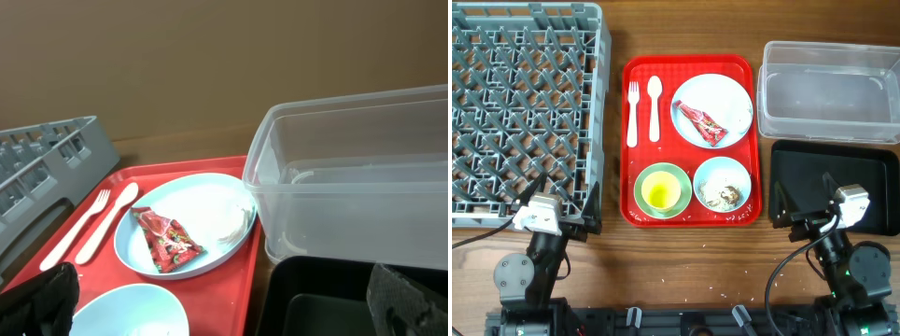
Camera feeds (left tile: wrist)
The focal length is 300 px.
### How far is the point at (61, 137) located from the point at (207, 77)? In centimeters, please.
My estimate is 32.7 cm.

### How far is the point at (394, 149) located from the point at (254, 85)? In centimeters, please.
My estimate is 28.1 cm.

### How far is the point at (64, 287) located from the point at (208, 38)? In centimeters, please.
My estimate is 53.1 cm.

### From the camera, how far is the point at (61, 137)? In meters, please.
That's 0.621 m.

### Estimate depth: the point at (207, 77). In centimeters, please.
58.5 cm or so.

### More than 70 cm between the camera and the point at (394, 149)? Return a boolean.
False

